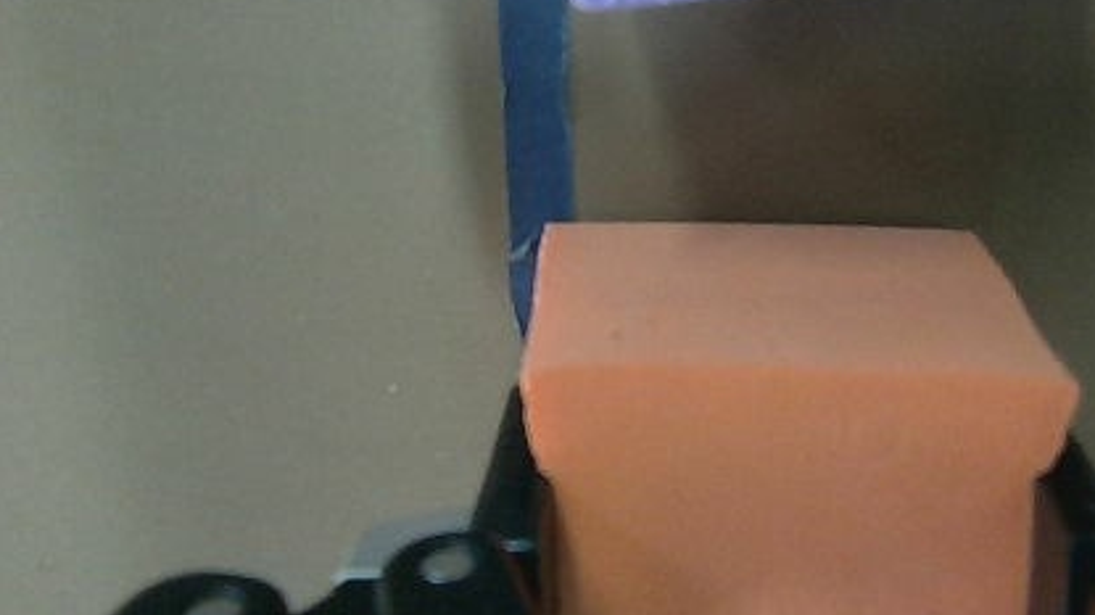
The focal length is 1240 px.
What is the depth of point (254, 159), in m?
0.187
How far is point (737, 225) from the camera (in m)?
0.181
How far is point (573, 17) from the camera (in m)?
0.180
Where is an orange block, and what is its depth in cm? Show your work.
Location: (800, 426)
Edges: (555, 504), (1030, 504)
Size in pixels = 1030 - 555 = 475 px
Real size ≈ 5.2 cm
Distance = focal length × real size / size in pixels = 1240 × 5.2 / 475 = 13.6 cm
